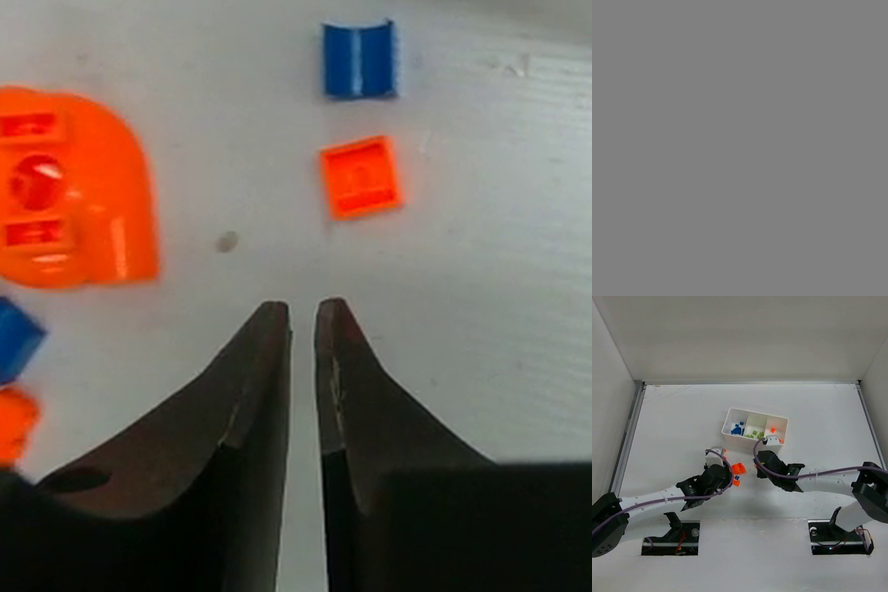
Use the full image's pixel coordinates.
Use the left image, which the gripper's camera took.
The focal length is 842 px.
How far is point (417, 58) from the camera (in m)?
0.189
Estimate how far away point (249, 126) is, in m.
0.198
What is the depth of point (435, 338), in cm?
18.9
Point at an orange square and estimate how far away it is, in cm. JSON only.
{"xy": [361, 174], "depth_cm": 18.8}
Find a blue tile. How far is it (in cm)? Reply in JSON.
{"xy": [361, 56], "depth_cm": 18.6}
